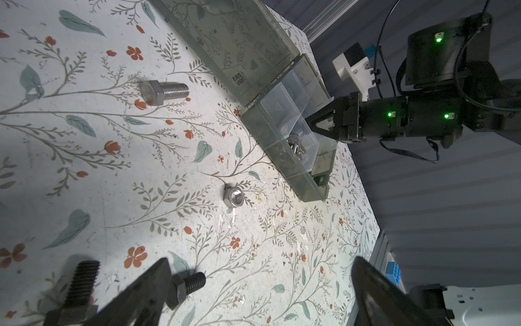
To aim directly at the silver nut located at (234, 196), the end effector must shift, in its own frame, down.
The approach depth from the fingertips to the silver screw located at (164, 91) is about 151 millimeters.
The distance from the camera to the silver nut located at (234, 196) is 237 millimeters.
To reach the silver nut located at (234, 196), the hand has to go left.
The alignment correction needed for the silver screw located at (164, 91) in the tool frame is 102 millimeters left and 63 millimeters up.
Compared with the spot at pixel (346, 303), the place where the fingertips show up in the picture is higher.
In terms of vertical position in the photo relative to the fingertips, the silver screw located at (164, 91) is further up.
